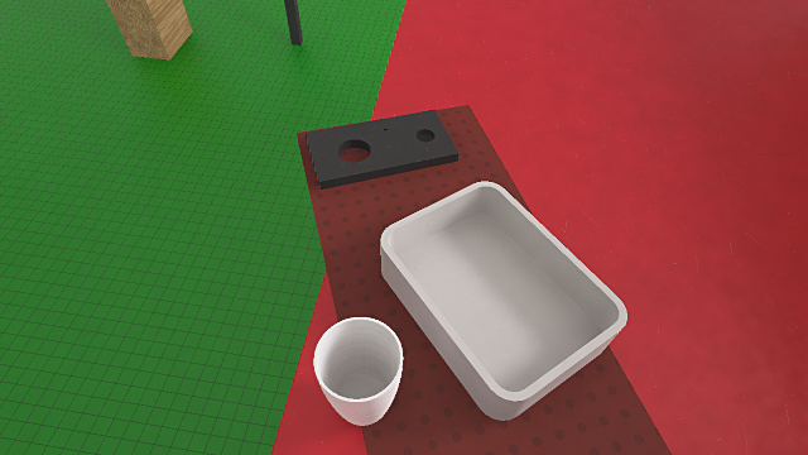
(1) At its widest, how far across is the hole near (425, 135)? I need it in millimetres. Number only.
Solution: 30
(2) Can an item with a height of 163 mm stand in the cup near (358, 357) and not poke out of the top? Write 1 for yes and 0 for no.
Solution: 0
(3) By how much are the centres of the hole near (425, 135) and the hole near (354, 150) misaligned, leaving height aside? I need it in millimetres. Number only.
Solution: 113
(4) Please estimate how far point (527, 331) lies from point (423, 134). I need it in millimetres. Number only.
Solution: 353
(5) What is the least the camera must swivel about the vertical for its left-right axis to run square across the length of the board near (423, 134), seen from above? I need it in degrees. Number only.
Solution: 70
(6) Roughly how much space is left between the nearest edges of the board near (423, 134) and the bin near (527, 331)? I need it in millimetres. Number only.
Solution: 100
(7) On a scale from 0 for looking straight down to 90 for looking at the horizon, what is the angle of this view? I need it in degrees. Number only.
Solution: 38
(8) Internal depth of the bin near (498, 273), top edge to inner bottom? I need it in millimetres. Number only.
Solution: 52
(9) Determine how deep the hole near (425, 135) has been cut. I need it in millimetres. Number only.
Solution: 11
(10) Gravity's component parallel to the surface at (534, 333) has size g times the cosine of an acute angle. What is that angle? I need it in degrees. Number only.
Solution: 90
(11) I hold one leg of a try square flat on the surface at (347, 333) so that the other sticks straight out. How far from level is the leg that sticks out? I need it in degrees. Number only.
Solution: 3
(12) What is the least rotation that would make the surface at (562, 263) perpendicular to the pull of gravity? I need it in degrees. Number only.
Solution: 89
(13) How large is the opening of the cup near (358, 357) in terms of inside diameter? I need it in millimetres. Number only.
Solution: 73
